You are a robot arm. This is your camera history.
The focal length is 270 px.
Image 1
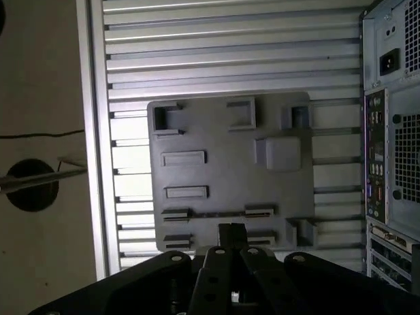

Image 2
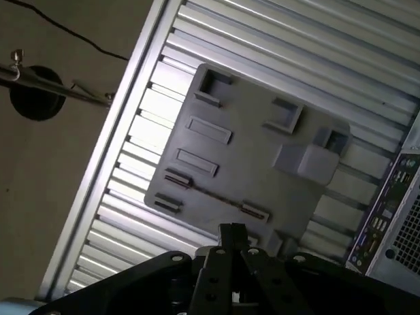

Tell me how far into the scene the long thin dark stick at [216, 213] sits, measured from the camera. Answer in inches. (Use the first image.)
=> 14.2 inches.
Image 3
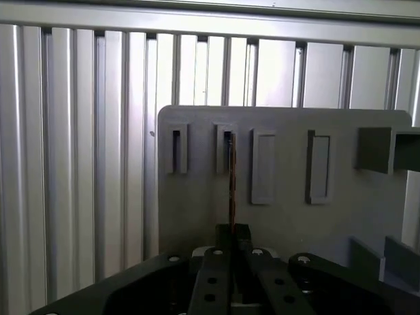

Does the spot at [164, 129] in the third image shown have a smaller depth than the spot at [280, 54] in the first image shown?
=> Yes.
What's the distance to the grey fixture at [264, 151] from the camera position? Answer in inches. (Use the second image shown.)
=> 13.9 inches.
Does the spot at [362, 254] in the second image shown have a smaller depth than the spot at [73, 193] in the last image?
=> No.
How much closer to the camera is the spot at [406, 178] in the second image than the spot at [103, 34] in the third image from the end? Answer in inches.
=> 2.1 inches.
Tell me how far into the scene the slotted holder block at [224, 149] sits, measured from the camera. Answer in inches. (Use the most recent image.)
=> 8.1 inches.
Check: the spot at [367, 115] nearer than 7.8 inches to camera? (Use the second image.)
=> No.
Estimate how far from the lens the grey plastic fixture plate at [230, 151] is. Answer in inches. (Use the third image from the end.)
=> 14.1 inches.
